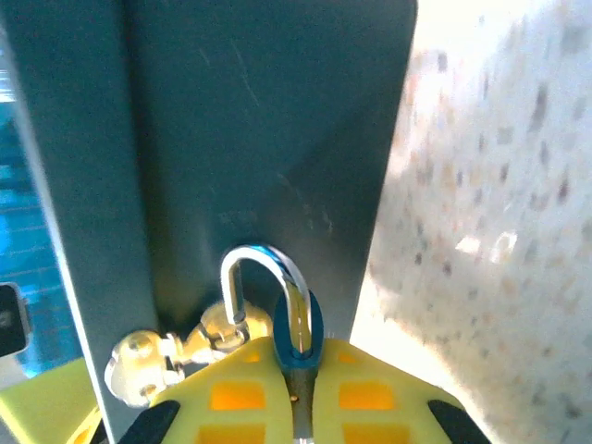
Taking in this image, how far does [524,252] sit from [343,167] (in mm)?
41

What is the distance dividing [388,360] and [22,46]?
107mm

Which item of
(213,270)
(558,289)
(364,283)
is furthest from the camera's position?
(364,283)

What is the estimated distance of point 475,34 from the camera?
6.5 cm

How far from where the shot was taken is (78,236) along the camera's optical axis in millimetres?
67

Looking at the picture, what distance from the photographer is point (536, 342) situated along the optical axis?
6.5 cm

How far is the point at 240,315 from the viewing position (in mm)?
86

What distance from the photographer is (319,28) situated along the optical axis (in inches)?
2.68

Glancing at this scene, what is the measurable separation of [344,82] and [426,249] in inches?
1.65

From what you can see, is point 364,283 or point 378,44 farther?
point 364,283

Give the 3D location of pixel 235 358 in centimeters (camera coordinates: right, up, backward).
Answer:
(-1.4, -2.9, -8.0)

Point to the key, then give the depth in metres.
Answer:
(298, 375), 0.072 metres

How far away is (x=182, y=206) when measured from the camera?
0.240 feet

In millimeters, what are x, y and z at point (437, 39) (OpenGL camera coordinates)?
(28, 38, -72)

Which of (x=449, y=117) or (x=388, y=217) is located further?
(x=388, y=217)

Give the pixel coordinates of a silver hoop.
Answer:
(264, 268)

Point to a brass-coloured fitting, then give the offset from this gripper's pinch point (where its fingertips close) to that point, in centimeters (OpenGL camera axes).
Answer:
[140, 362], offset (-3.8, 0.3, 0.9)

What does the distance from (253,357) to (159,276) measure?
0.03 metres

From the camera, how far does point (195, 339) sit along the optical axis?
8.8 cm

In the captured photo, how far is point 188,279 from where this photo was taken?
0.08m
